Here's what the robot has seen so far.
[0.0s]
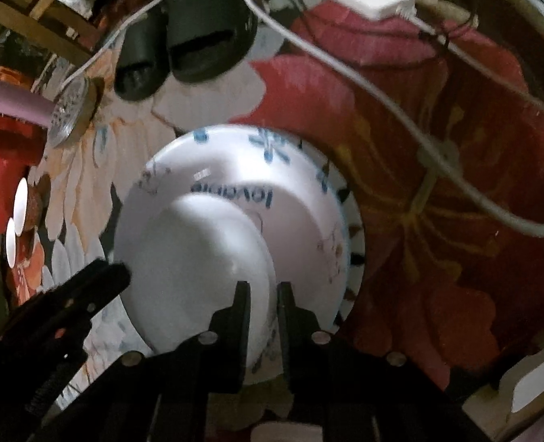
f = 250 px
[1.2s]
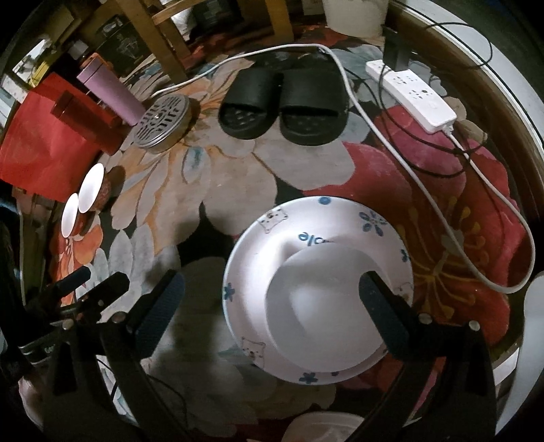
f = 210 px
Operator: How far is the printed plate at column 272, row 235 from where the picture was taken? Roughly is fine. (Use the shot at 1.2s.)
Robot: Estimated at 219 millimetres.
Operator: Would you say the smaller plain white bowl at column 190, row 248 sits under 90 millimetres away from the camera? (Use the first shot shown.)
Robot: no
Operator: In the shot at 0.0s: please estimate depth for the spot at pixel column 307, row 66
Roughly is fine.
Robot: 214 millimetres from the camera.
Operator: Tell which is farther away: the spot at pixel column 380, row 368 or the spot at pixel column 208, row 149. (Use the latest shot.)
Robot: That's the spot at pixel column 208, row 149.
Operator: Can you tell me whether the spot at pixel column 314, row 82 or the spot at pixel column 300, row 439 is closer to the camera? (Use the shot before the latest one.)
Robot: I'd say the spot at pixel column 300, row 439.
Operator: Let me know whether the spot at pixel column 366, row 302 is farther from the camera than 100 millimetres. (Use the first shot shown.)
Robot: yes
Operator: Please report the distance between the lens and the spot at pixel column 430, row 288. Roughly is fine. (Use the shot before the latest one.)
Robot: Its depth is about 167 millimetres.
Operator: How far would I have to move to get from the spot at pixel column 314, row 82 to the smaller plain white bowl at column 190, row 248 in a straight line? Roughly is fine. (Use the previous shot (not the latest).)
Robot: Roughly 187 millimetres in a straight line.
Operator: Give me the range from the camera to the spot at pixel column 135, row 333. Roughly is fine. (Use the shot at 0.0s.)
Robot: Its depth is about 242 millimetres.
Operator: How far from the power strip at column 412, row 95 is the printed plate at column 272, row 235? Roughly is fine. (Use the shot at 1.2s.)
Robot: Roughly 322 millimetres.
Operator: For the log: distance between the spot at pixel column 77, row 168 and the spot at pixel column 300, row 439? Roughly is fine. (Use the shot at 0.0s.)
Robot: 464 millimetres or so.
